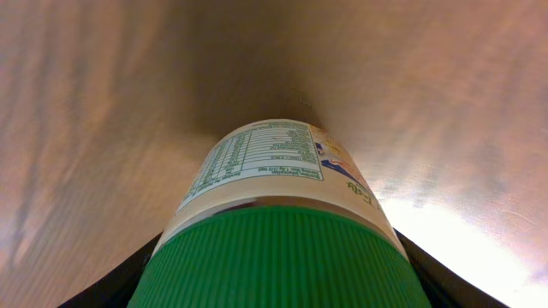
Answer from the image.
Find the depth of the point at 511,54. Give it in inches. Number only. 4.6
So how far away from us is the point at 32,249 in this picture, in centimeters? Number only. 18.0
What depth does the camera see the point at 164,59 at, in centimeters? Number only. 14.1
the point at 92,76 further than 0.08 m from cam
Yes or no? yes
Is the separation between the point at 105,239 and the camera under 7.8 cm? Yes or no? no
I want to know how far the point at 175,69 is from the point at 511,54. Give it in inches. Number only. 6.0
